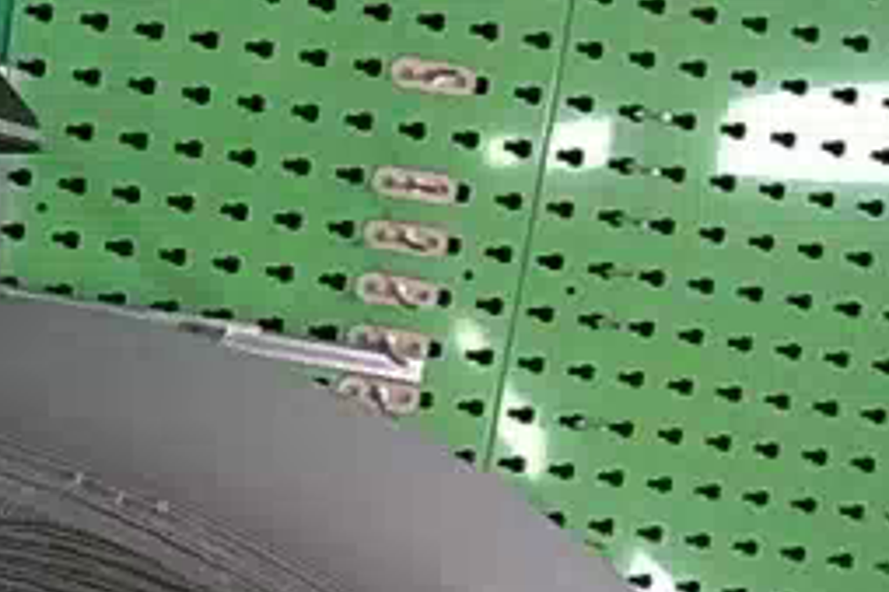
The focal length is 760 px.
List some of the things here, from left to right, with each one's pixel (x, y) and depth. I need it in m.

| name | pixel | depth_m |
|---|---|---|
| silver metal bracket | [383, 288] | 0.707 |
| silver metal bracket | [386, 397] | 0.718 |
| silver metal bracket | [397, 236] | 0.703 |
| silver metal bracket | [397, 183] | 0.698 |
| silver metal bracket | [404, 345] | 0.711 |
| silver metal bracket | [411, 71] | 0.690 |

